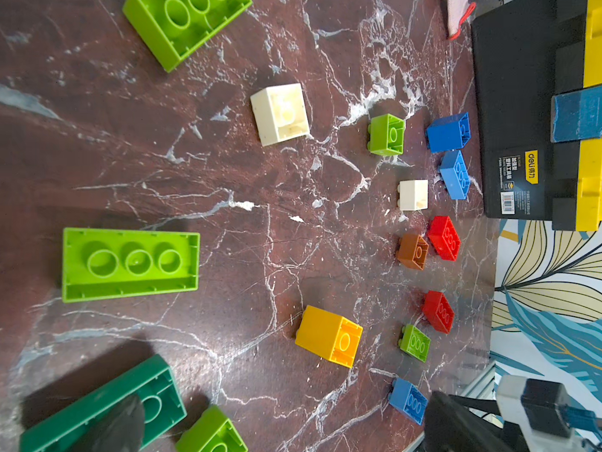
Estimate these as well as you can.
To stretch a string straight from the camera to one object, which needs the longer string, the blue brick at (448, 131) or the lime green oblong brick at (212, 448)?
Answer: the blue brick
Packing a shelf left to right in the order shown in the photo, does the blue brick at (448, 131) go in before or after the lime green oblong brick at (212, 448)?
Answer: after
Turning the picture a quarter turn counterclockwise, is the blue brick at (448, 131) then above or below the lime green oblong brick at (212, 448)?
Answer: above
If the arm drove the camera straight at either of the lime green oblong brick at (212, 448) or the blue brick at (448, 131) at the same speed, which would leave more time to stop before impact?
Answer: the blue brick
